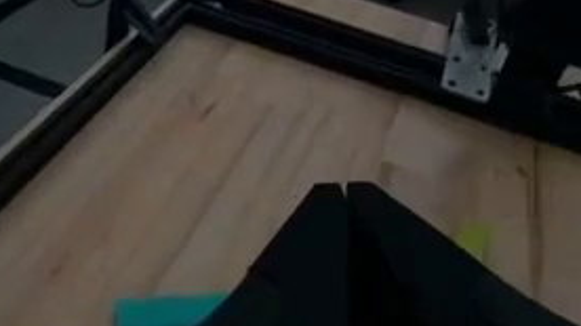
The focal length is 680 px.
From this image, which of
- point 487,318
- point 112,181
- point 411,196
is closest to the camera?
point 487,318

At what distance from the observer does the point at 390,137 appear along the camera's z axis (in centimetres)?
64.8

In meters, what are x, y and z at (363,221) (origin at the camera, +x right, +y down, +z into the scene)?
(0.009, 0.007, 0.089)

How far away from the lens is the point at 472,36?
770mm

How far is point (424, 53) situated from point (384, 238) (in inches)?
27.05

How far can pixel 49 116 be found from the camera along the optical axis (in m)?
0.549

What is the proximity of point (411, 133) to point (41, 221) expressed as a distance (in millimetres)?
347

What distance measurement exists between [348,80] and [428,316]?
2.134ft

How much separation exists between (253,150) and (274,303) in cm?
53.1

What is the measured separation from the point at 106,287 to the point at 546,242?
0.357m

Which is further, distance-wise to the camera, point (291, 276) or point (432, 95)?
point (432, 95)

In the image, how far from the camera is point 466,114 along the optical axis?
70.0 cm

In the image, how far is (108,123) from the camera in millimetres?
587

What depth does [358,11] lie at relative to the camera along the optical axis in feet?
2.675

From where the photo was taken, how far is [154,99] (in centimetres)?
62.2

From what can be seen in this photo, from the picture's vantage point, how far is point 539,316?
0.066 m

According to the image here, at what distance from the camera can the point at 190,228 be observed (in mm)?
516

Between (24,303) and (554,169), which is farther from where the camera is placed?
(554,169)

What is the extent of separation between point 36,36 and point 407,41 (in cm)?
162.1

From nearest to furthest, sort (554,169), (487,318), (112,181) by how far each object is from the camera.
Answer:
(487,318), (112,181), (554,169)

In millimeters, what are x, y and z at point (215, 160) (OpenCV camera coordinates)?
(-63, -3, 575)

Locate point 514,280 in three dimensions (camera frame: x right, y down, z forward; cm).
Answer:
(17.3, 9.0, 54.0)

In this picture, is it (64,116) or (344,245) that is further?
(64,116)
